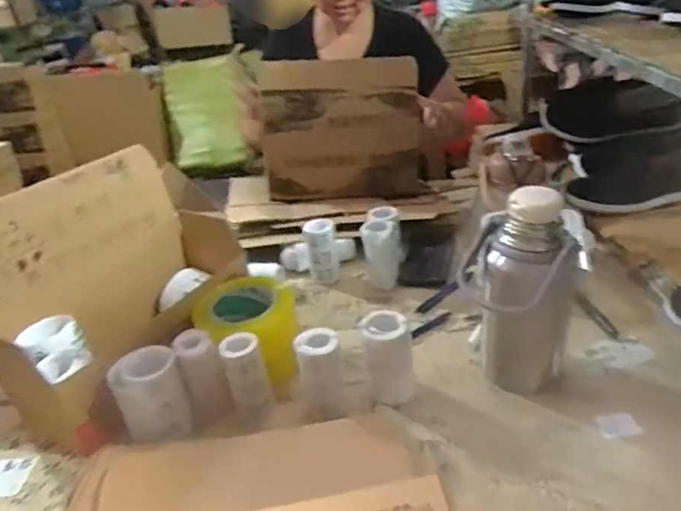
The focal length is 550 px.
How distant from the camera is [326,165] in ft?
3.50

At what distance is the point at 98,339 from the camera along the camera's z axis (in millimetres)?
835

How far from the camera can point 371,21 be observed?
134.3 cm

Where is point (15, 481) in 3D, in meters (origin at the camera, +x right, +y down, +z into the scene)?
(-0.348, 0.243, 0.605)

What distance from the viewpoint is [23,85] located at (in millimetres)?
1554

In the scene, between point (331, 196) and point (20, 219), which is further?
point (331, 196)

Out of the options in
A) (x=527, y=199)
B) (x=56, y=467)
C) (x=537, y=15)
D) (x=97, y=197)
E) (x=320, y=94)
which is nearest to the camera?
(x=527, y=199)

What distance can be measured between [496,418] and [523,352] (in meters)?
0.08

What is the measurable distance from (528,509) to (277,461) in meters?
0.24

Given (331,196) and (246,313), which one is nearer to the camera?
(246,313)

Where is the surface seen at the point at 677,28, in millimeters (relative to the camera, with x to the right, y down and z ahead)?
(571, -384, 900)

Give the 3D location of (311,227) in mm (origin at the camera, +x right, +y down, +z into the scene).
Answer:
(-43, -42, 840)

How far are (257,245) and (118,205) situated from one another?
9.64 inches

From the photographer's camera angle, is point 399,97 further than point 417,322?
Yes

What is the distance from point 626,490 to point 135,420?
493mm

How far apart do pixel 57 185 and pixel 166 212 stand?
17.3 centimetres

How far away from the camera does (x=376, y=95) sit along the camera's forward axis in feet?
3.40

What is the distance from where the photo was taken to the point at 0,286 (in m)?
0.63

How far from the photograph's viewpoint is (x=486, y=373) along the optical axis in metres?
0.65

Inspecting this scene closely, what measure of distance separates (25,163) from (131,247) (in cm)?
110.9

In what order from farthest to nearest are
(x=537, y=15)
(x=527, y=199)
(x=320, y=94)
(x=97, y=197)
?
(x=537, y=15), (x=320, y=94), (x=97, y=197), (x=527, y=199)

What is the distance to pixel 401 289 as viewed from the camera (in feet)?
2.70

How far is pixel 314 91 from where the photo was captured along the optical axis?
40.33 inches
